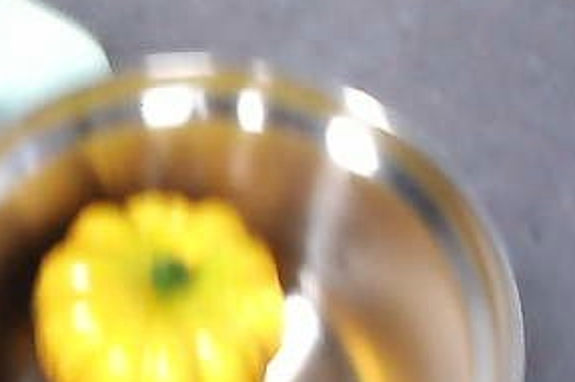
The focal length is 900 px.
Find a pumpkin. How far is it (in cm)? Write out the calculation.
Pixel: (157, 293)
Endpoints: (35, 321), (281, 321)
Size in the image = 281 − 35 = 246 px
Physical size ≈ 7.3 cm
Depth = focal length × physical size / size in the image = 900 × 7.3 / 246 = 26.7 cm
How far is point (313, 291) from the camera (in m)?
0.291
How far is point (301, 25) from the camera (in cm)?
47.2
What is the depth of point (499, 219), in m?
0.414
